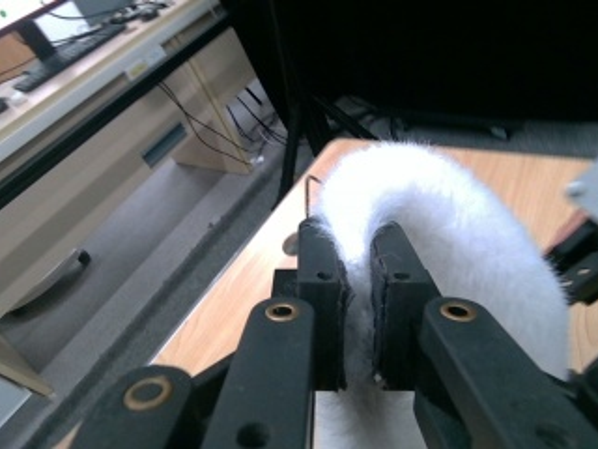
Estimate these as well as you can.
Depth to the point at [275, 257], please. Use millimetres. Answer in a sentence.
Answer:
Relative to the camera, the point at [275, 257] sits at a depth of 609 millimeters.
the point at [544, 103] further than 3000 millimeters from cam
Write 1 for yes and 0 for no.
Answer:
0
need distance the point at [595, 317] to the point at [221, 25]
Use millimetres. Answer in a sentence.
Answer:
Measured point to point, the point at [595, 317] and the point at [221, 25] are 1207 millimeters apart.
